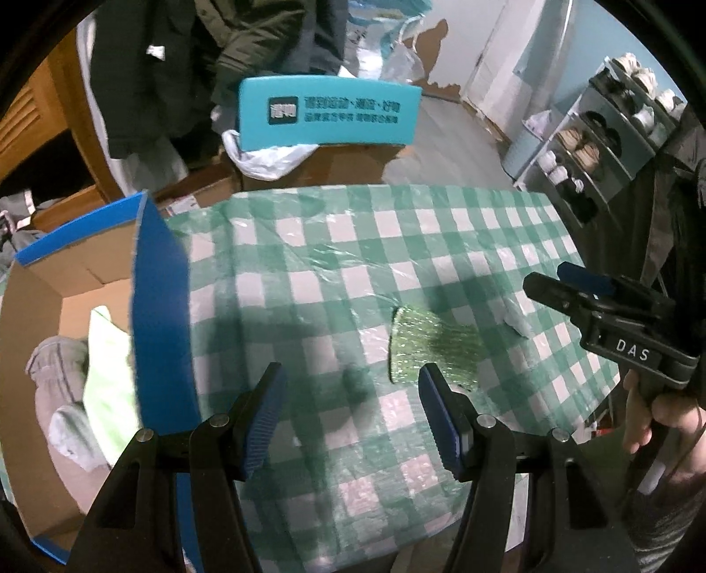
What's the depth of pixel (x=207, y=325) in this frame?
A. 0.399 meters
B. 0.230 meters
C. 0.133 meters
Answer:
B. 0.230 meters
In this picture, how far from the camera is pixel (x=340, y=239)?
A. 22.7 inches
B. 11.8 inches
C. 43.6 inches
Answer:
B. 11.8 inches
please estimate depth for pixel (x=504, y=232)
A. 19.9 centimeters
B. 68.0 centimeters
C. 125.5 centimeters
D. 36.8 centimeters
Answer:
D. 36.8 centimeters
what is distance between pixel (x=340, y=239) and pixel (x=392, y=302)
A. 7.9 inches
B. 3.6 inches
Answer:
B. 3.6 inches
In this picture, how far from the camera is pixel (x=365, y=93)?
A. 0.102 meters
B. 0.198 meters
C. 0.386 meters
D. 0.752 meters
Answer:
C. 0.386 meters
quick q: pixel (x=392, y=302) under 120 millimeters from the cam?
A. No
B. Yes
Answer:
A. No
